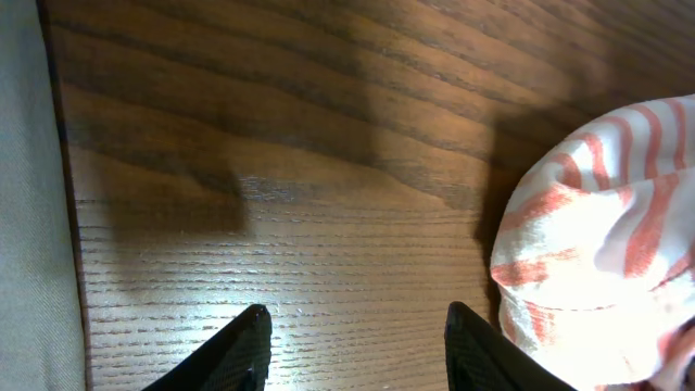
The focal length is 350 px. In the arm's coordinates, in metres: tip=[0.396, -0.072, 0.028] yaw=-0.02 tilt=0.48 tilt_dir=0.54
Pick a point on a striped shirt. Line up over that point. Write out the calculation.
Striped shirt: at (603, 250)
Where the gripper would land: (306, 268)
Offset right in the picture: about 0.103 m
Offset up in the picture: about 0.006 m
Picture right, in the arm's axes = (cos(yaw), sin(yaw)) = (cos(-0.02), sin(-0.02)) = (1.000, -0.020)
Picture up, in the arm's axes = (-sin(yaw), cos(yaw)) = (0.020, 1.000)
Move = offset right * picture right + offset up * picture up = 0.103 * (1.000, -0.020) + 0.006 * (0.020, 1.000) = (0.103, 0.004) m
Target = tip + move = (0.396, -0.072) + (0.103, 0.004) = (0.499, -0.068) m
Distance to move = sqrt(0.103^2 + 0.004^2) = 0.103 m
Already lined up (within 0.02 m)? 0.103 >= 0.02, so no
